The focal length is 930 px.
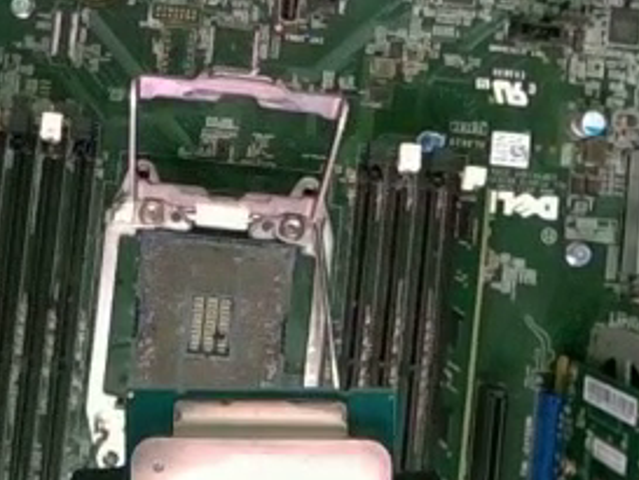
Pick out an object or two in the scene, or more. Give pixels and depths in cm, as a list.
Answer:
- motherboard [541, 24]: 31.9 cm
- socket [211, 314]: 31.0 cm

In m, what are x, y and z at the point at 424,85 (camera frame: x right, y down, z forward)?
(0.035, -0.052, 0.317)

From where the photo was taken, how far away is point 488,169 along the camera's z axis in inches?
12.64

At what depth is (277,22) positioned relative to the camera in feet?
1.011

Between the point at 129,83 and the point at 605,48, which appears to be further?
the point at 605,48

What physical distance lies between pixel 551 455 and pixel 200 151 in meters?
0.149

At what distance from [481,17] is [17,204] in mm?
168

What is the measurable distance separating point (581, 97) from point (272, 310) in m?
0.127

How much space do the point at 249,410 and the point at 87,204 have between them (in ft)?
0.540

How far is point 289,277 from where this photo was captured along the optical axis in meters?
0.312

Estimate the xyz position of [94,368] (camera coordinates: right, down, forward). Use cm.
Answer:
(-7.4, 4.2, 30.7)

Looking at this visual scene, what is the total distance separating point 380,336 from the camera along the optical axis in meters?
0.316

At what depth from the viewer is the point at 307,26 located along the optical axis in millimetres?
310

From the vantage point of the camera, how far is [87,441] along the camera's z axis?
1.016 feet

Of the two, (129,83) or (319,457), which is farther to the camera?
(129,83)

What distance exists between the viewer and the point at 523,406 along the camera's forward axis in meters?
0.328

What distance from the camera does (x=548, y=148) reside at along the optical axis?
0.323 metres
